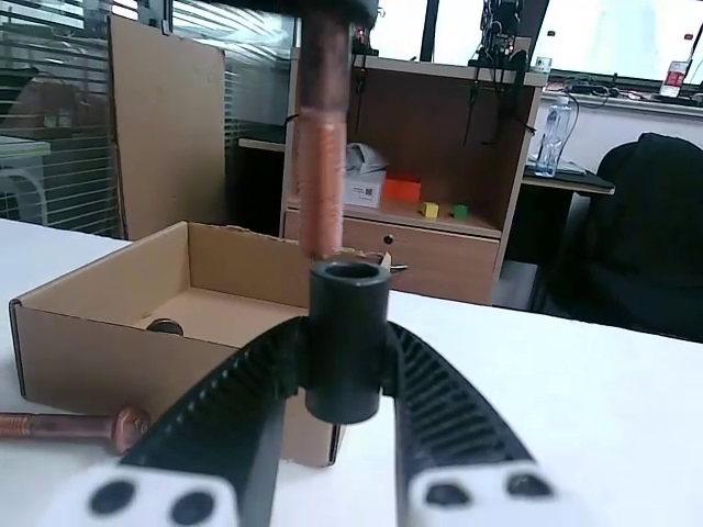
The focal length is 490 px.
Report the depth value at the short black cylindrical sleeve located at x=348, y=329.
Approx. 11.6 cm.

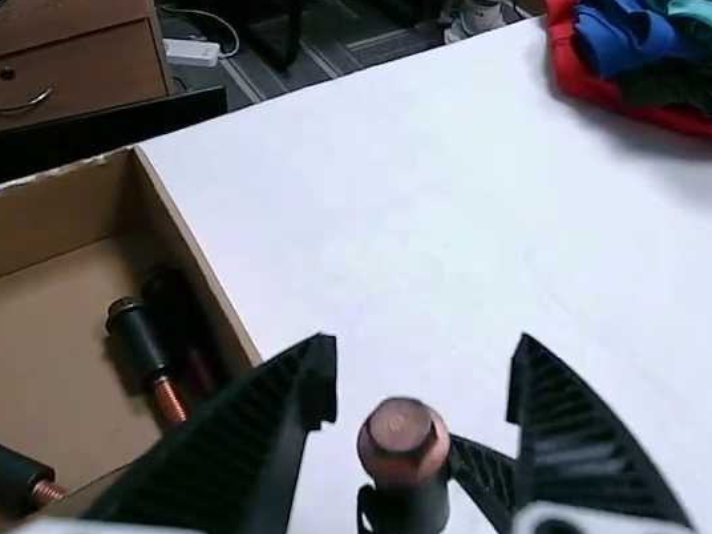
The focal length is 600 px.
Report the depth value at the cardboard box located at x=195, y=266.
Approx. 25.4 cm.

